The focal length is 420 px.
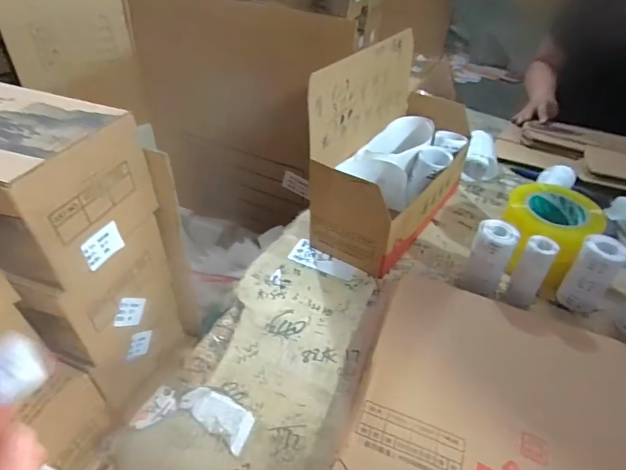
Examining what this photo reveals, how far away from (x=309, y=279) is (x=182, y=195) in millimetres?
816

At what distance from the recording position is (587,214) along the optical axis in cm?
59.9

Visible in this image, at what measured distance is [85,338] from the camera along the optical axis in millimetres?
399

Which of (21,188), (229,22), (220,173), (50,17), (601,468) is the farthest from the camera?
(50,17)

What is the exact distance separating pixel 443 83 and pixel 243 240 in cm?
105.5

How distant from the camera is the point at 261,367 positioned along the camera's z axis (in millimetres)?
499

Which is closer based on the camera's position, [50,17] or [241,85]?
[241,85]

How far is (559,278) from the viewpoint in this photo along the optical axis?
0.60m

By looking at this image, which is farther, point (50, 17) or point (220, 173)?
point (50, 17)

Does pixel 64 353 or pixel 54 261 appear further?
pixel 64 353

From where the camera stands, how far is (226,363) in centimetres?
49.5

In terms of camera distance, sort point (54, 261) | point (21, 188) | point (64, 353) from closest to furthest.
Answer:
1. point (21, 188)
2. point (54, 261)
3. point (64, 353)

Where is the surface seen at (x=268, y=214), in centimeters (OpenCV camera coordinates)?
(-14.1, -6.7, 135.3)

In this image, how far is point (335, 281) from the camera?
0.61 m

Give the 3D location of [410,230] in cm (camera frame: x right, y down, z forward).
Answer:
(14.5, -0.7, 62.8)

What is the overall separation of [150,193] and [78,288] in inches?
4.52

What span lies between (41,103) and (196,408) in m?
0.33

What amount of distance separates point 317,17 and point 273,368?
3.260 ft

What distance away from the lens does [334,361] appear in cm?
51.0

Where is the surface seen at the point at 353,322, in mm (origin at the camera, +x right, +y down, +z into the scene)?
(53, 115, 554)

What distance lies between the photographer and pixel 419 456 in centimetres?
40.0

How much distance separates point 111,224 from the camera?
389 mm

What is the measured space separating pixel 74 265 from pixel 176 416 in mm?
195
